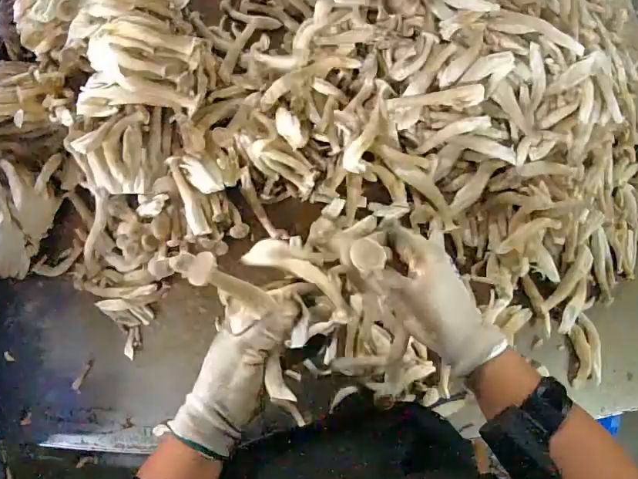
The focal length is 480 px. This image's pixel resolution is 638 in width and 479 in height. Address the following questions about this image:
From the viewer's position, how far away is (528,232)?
0.508 m

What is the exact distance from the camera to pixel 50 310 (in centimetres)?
52.0

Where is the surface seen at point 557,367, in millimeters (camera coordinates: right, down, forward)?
(322, 161, 557)

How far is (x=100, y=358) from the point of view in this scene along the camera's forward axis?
0.526 m

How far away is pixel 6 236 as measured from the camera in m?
0.461

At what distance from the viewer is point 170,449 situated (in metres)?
0.353

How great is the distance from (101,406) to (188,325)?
0.160 m

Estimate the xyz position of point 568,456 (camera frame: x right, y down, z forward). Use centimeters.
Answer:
(20.7, 16.6, 31.3)

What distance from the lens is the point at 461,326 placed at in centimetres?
35.1

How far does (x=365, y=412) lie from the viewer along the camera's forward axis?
538 millimetres

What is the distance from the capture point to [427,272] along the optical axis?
37.1 cm

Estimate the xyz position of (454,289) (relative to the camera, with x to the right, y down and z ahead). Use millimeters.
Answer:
(107, 38, 360)

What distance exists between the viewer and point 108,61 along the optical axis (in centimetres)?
41.0
